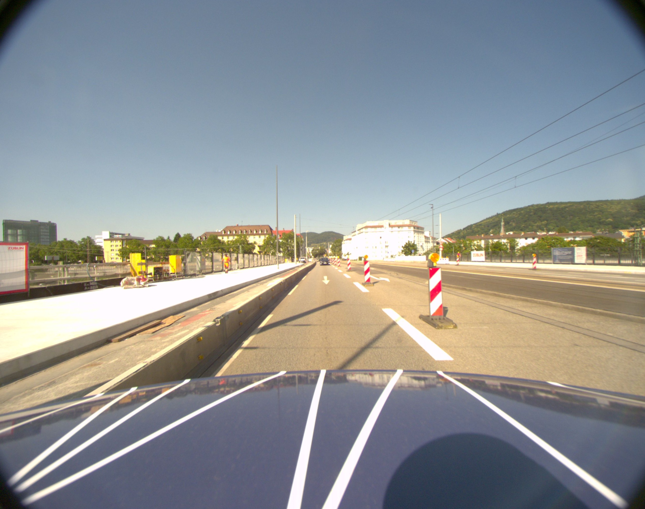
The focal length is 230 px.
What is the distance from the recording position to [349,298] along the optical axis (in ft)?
27.7

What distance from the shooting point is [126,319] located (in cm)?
577

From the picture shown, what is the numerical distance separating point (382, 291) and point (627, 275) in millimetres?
19617

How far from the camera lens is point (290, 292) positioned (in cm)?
1043

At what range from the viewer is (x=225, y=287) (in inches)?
454

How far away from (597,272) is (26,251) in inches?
1367

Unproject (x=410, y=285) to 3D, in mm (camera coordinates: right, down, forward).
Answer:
(4341, 1413, 11311)

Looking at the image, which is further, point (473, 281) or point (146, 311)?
point (473, 281)

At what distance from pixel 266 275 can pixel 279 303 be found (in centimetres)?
1106

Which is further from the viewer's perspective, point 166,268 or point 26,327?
point 166,268

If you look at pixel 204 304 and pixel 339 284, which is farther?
pixel 339 284

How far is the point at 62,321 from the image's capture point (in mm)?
5561

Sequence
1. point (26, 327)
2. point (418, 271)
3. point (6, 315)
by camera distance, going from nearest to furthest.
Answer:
1. point (26, 327)
2. point (6, 315)
3. point (418, 271)

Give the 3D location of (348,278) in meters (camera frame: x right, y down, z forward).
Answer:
(1.66, 1.49, 15.29)

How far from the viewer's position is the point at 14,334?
4.64 m

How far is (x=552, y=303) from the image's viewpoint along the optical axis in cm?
611

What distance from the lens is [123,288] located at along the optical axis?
9989 mm

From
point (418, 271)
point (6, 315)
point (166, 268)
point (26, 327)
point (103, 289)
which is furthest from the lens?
point (418, 271)

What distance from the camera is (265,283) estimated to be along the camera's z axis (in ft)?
48.3

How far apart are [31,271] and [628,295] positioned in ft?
65.2

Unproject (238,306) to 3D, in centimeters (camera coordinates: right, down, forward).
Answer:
(-288, 169, 769)

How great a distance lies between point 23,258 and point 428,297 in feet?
47.2

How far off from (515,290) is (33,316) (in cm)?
1481
